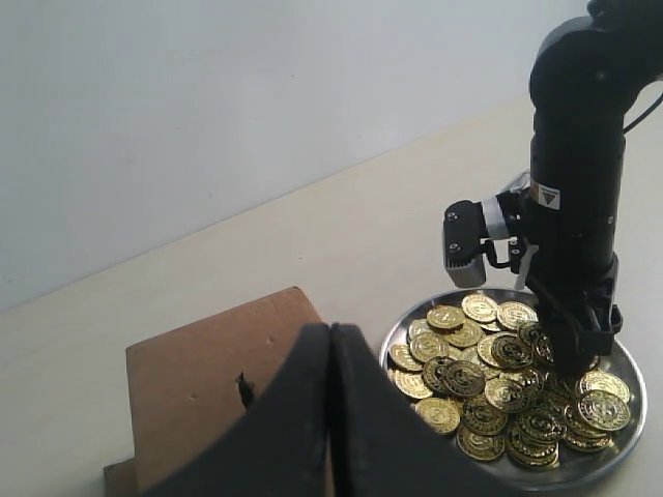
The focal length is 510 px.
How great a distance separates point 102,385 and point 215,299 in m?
0.141

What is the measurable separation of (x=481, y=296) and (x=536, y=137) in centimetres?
20.9

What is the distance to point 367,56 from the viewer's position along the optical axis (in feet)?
2.438

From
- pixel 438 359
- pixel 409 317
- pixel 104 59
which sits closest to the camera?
pixel 438 359

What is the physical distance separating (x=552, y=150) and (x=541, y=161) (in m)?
0.013

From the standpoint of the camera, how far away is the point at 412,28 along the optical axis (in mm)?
767

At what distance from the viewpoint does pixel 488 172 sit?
73.7 cm

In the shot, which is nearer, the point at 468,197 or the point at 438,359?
the point at 438,359

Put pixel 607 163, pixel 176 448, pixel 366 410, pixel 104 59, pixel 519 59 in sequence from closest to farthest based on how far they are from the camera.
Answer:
1. pixel 366 410
2. pixel 176 448
3. pixel 607 163
4. pixel 104 59
5. pixel 519 59

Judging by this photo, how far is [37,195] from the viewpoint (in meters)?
0.581

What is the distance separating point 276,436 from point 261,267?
1.806 ft

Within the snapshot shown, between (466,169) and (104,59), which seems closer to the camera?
(104,59)

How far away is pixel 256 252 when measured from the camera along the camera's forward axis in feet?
2.119

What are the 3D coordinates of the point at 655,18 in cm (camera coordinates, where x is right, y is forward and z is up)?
(17.2, 27.1, 10.9)

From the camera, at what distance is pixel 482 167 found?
0.752 metres

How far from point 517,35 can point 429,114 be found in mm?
217

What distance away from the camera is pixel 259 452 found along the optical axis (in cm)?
6.7

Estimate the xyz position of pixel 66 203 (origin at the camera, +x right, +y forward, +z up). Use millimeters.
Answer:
(-308, 602, 26)

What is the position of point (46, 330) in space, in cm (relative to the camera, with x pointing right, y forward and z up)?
(-31.4, 57.1, -11.7)

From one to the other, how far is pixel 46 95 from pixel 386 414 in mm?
583

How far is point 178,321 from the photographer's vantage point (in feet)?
1.811

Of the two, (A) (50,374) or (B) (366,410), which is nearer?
(B) (366,410)

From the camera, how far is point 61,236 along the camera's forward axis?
0.614 metres
